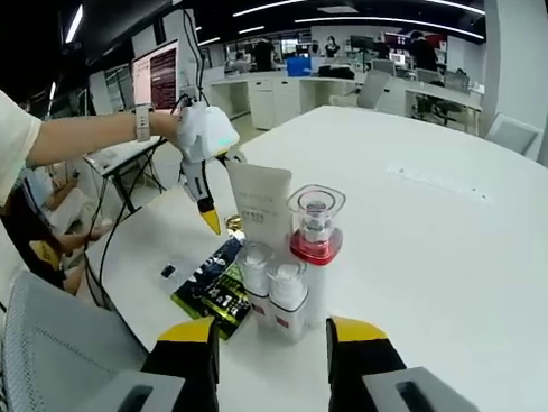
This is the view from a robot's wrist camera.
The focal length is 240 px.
**Question:** How far from the camera would you say the spot at (226, 97) is?
**Answer:** 11.1 ft

**Question:** What's the depth to the spot at (440, 324)?
**Answer:** 0.7 ft

**Question:** Please tell me whether the spot at (284, 98) or the spot at (442, 181) is farther from the camera.
**Answer:** the spot at (284, 98)

